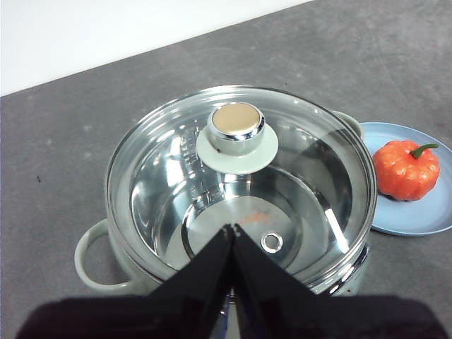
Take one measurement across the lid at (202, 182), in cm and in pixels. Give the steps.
Physical size ≈ 23.8 cm
Edge pixels: (107, 181), (375, 186)
Size in pixels = √((375 - 107)² + (186 - 181)²) = 268 px
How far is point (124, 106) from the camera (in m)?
0.60
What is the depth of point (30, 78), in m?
0.66
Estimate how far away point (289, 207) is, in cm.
39.3
